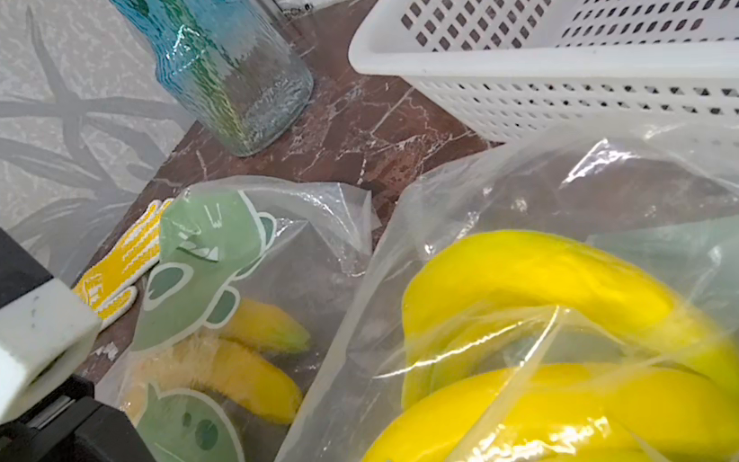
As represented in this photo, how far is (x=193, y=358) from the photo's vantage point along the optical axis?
394 millimetres

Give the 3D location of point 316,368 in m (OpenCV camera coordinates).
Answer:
(-0.032, 0.079, 0.377)

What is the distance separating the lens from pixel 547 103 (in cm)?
30.0

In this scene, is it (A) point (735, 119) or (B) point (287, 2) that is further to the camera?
(B) point (287, 2)

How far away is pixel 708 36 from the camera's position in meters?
0.334

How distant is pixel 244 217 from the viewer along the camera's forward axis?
1.437 feet

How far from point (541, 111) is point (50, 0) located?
710 mm

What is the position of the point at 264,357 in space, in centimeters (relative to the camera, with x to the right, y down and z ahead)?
(-6.7, 7.7, 39.9)

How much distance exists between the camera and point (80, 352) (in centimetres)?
20.1

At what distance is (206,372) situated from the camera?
38.6 centimetres

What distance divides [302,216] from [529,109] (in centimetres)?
16.3

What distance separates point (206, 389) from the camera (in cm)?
38.1

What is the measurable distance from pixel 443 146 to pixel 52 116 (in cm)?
58.1

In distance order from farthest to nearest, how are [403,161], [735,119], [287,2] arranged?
[287,2] → [403,161] → [735,119]

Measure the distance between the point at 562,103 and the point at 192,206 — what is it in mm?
305

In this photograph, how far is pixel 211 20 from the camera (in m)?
0.592

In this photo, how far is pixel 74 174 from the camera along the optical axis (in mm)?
825

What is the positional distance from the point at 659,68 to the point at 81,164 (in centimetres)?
78.5

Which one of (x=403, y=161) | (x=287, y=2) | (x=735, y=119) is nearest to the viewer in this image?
(x=735, y=119)

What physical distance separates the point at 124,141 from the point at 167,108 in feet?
0.243

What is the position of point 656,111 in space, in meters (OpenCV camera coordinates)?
(0.124, -0.048, 0.253)
